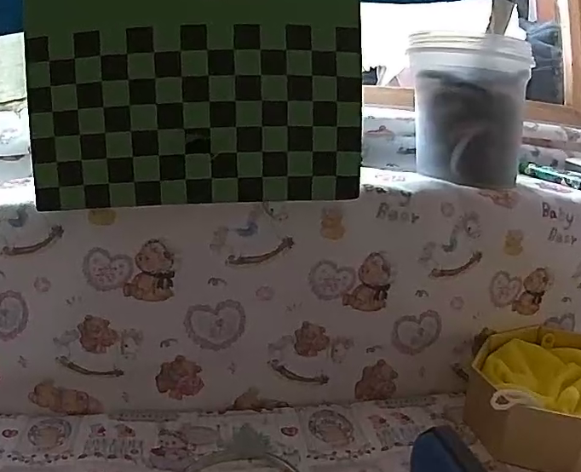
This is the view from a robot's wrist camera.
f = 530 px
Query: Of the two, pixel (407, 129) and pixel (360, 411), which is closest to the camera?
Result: pixel (360, 411)
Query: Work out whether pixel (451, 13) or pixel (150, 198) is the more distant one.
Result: pixel (451, 13)
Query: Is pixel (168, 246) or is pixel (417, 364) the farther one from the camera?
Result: pixel (417, 364)
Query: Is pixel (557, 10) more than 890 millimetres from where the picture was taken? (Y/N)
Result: N
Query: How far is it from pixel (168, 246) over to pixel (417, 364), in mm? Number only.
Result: 184
